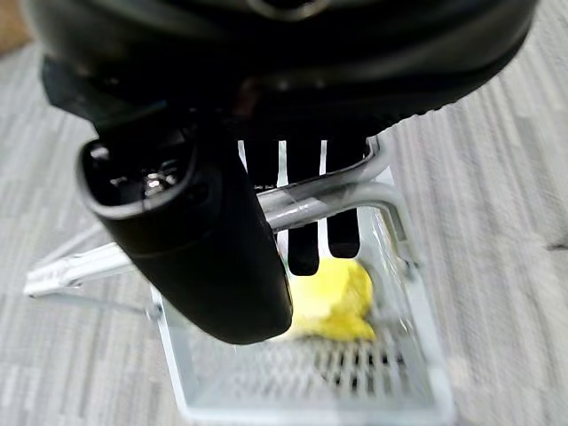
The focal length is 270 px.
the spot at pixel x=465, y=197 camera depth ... 61 cm
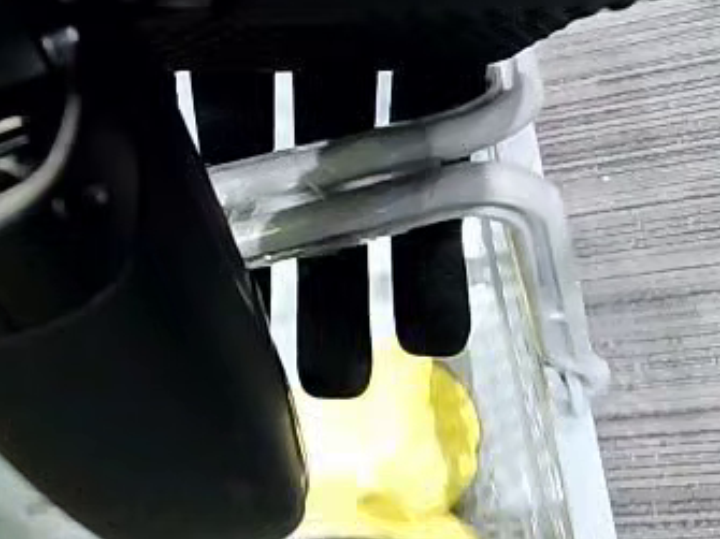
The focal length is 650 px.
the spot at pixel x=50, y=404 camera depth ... 6 cm
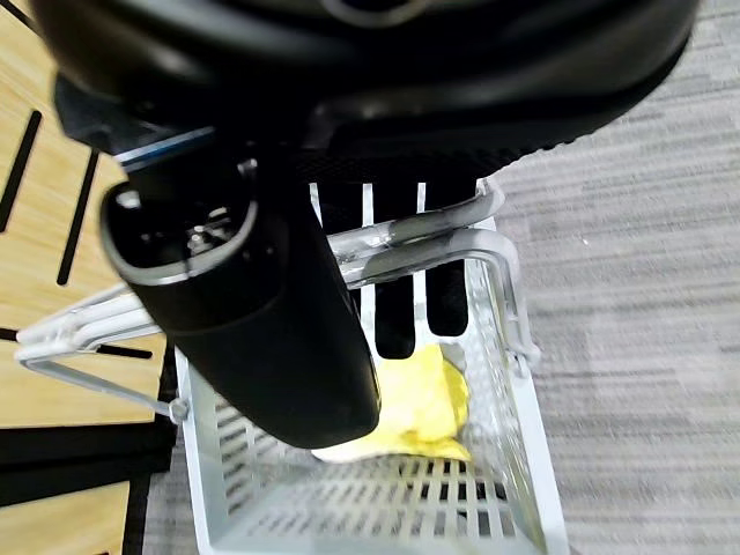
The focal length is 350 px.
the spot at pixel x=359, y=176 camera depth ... 8 cm
